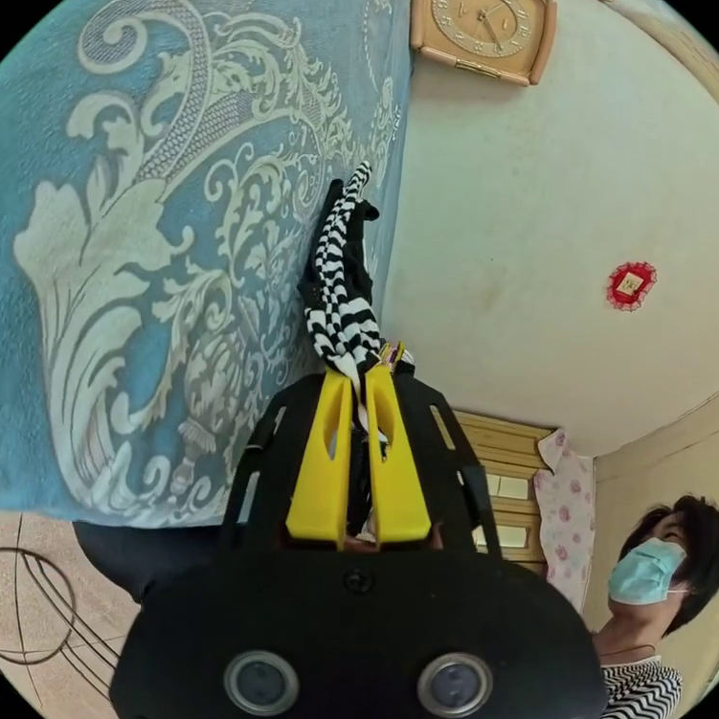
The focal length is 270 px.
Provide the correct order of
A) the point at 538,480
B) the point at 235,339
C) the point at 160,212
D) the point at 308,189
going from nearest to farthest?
the point at 160,212 < the point at 235,339 < the point at 308,189 < the point at 538,480

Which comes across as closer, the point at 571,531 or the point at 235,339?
the point at 235,339

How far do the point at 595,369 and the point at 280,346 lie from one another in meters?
1.93

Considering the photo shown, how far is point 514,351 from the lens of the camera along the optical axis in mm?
1459

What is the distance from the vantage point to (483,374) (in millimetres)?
1728

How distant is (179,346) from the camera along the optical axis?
12.2 cm

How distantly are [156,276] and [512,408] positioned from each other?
7.741ft

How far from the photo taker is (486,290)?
1.18m

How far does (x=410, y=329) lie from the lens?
5.087ft

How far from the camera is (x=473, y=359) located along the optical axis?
1628 mm

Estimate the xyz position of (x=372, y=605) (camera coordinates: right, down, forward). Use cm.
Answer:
(0.3, 4.8, 3.9)

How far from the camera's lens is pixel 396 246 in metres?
1.11

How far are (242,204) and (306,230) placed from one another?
12.0 centimetres

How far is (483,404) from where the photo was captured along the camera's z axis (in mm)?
2039

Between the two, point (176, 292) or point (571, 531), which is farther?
point (571, 531)

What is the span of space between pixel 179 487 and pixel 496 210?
3.762 ft

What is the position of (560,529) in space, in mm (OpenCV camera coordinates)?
(1631, 1339, 1524)

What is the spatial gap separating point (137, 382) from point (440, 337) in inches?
61.30

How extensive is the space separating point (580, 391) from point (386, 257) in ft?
5.60

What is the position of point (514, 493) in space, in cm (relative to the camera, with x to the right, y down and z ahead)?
(125.9, 106.1, 179.2)

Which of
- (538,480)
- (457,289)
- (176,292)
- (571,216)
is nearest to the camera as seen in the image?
(176,292)

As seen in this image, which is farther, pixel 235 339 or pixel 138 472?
pixel 235 339

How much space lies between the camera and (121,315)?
8.2 cm
